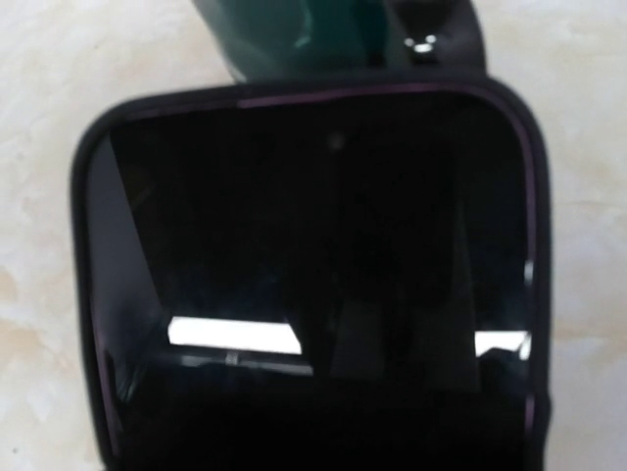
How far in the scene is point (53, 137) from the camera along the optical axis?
0.585 ft

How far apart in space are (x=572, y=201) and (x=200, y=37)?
146 millimetres

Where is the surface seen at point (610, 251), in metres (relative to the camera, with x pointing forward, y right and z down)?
(0.130, 0.087, 0.005)

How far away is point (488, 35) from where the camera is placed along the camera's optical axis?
16.5 centimetres

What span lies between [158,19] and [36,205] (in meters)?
0.091

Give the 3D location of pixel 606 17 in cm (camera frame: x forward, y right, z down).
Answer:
(16.2, 11.2, -8.2)

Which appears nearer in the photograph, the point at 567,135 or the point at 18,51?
the point at 567,135

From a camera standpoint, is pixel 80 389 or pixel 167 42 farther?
pixel 167 42

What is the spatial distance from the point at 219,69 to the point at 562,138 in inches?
4.76

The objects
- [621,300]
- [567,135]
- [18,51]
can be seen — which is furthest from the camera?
[18,51]

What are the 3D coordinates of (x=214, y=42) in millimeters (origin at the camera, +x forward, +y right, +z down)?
(183, -36, -74)

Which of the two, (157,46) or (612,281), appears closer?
(612,281)

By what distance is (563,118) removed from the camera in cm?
14.9

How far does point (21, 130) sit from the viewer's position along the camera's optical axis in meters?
0.184

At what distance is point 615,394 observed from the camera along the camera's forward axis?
11.5cm

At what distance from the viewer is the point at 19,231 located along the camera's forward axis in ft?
0.539

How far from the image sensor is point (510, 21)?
16.7 cm

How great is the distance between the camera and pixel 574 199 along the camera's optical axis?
0.138 meters

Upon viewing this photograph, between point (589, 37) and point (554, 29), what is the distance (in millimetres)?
13

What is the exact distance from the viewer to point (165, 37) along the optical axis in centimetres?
18.9

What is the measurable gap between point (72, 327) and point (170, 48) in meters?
0.111

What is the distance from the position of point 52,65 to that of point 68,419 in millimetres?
147

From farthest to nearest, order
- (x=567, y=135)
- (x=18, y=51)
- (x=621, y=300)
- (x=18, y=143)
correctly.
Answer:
(x=18, y=51), (x=18, y=143), (x=567, y=135), (x=621, y=300)
